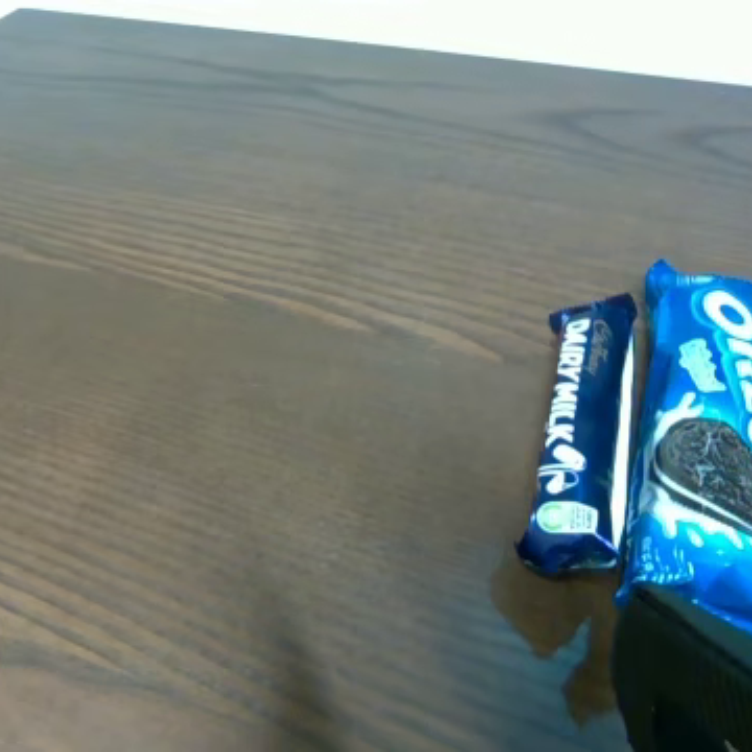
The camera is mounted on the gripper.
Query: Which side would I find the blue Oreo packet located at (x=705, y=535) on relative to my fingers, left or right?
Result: right
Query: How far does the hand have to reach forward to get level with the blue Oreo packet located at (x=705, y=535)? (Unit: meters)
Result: 0.090
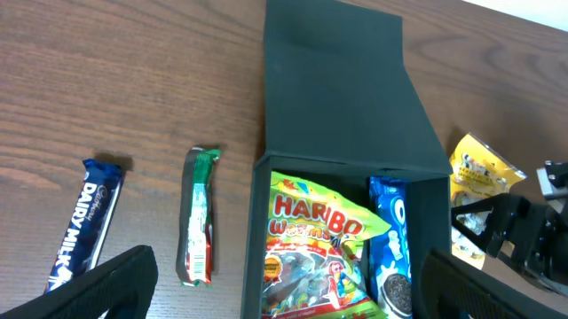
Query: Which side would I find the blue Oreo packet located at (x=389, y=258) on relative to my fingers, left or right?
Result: right
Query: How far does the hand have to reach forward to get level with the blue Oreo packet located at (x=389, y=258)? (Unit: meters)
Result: 0.163
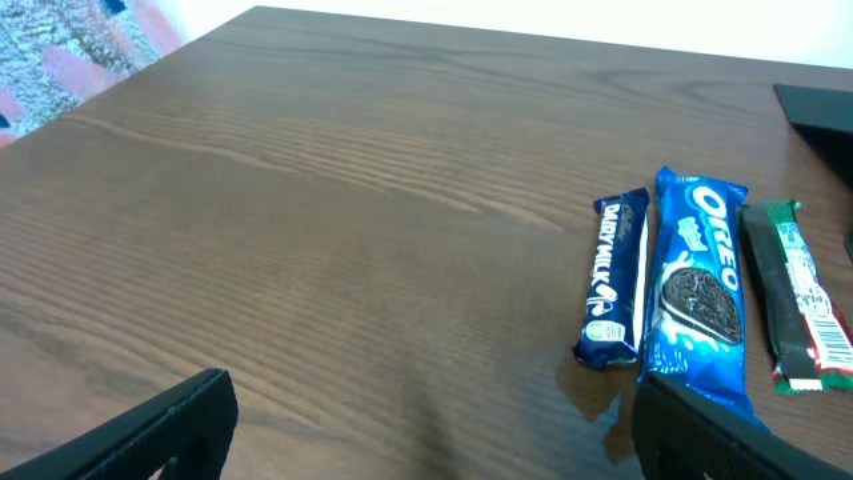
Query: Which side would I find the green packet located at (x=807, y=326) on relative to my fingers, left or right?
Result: right
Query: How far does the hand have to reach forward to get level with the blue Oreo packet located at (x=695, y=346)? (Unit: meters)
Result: 0.088
